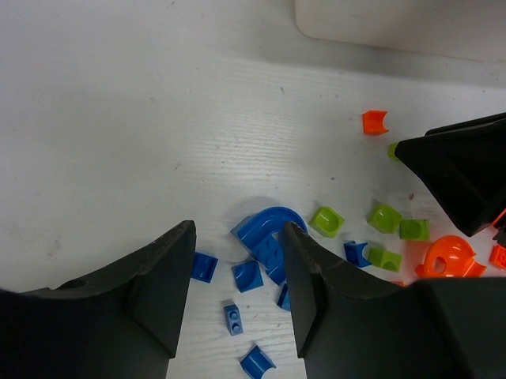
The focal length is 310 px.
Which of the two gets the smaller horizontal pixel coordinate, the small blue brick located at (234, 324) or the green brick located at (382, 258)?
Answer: The small blue brick
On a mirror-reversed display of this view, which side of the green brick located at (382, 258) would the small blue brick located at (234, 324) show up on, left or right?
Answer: Right
